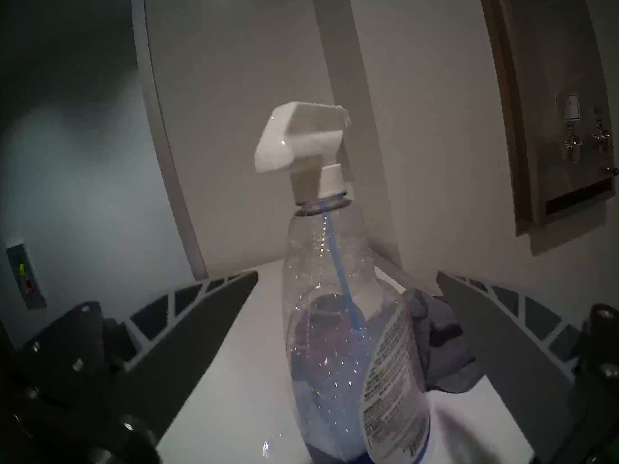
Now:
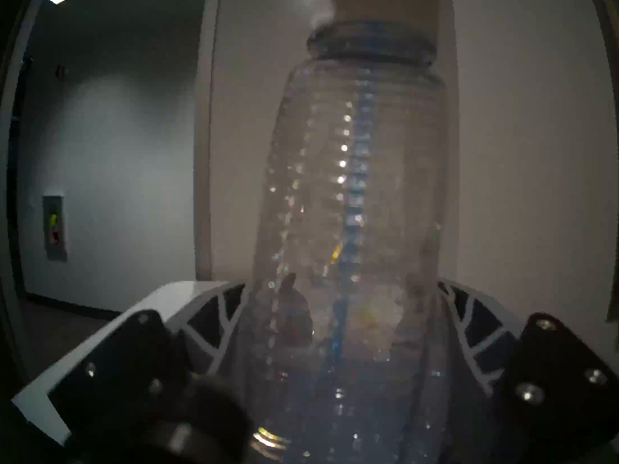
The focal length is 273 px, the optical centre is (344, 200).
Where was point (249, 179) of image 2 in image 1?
[221, 187]
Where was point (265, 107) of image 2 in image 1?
[218, 123]
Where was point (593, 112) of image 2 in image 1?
[479, 85]
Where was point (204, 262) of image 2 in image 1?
[197, 264]
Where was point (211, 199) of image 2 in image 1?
[192, 211]
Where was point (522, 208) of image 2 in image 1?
[432, 170]
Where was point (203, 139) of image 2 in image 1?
[171, 162]
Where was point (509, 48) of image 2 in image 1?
[405, 53]
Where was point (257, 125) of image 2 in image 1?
[215, 139]
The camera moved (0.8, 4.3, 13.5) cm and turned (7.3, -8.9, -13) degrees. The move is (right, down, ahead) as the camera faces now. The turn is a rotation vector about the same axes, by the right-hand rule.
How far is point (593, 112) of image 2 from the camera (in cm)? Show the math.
Same point in image 1: (479, 85)
Lens distortion: too large to triangulate
Depth ~ 34.7 cm
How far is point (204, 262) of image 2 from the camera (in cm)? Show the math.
Same point in image 1: (197, 264)
Lens distortion: too large to triangulate
Depth ~ 60.1 cm
